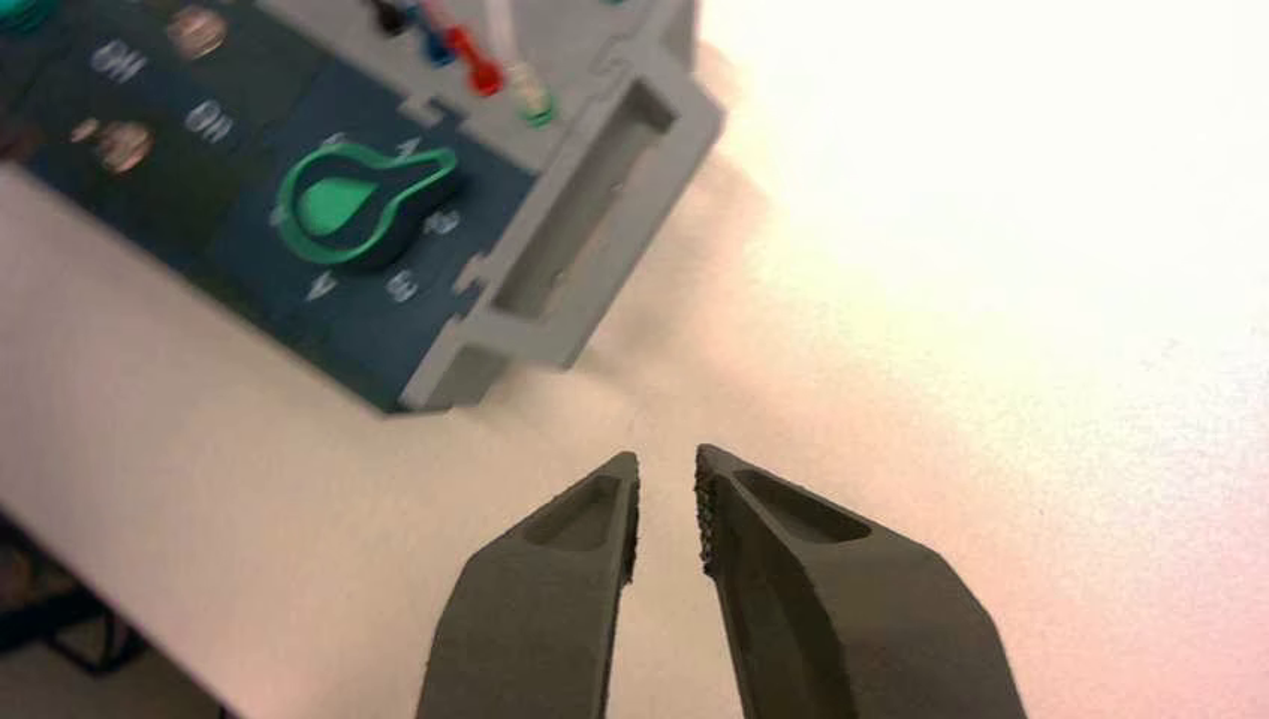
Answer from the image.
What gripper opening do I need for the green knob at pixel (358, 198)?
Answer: Approximately 2 inches.
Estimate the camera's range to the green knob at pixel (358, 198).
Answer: Approximately 9 inches.
